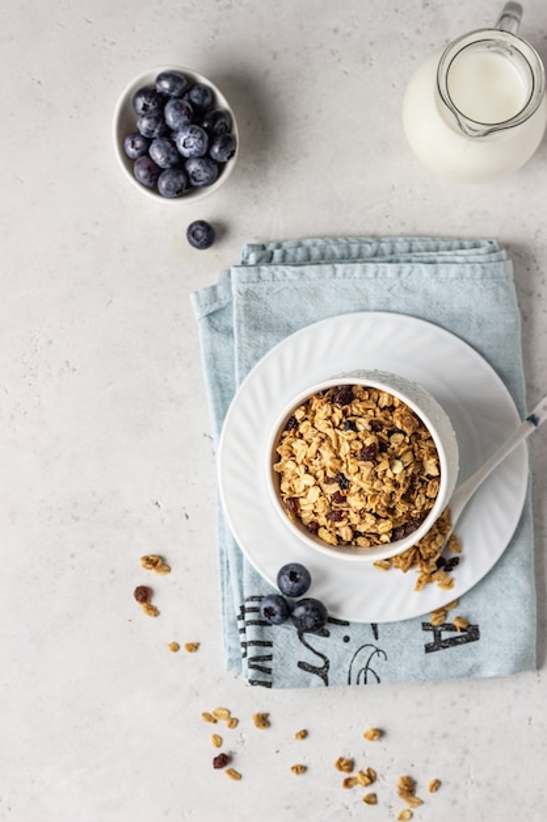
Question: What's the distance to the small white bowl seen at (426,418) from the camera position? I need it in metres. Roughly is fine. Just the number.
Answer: 0.70

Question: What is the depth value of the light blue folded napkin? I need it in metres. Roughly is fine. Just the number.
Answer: 0.77

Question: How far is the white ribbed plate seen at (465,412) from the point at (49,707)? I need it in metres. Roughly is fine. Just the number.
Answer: 0.29

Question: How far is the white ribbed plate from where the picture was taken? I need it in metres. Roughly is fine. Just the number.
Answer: 0.75

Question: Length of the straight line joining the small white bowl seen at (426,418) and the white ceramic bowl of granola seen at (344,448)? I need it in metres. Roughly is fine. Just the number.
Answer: 0.04

